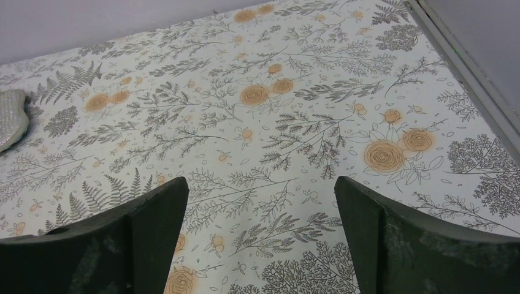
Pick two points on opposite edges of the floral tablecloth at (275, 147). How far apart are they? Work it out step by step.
Real size ~ 63.5 cm
Edges: (13, 147), (504, 147)
Apparent size = 504 - 13 = 491 px
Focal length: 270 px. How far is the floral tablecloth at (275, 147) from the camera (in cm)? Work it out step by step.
Distance from the camera = focal length * real size / apparent size = 270 * 63.5 / 491 = 34.9 cm
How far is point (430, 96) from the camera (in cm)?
30.6
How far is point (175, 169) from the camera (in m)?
0.320
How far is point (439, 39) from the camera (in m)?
0.372
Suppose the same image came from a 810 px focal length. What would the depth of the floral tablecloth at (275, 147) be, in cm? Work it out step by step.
Distance from the camera = focal length * real size / apparent size = 810 * 63.5 / 491 = 104.8 cm
